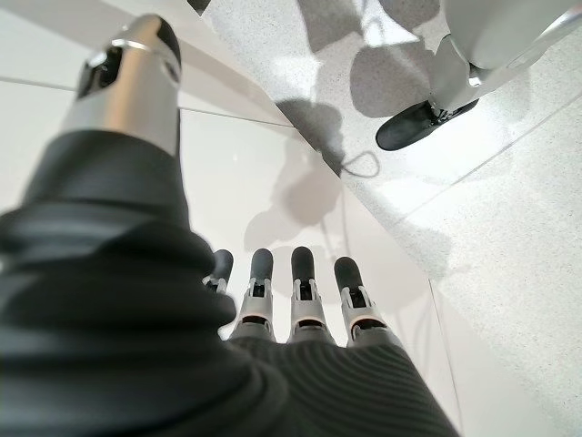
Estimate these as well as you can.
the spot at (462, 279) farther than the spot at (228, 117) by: 9 inches
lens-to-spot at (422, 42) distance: 21 inches
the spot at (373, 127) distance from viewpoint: 24 inches
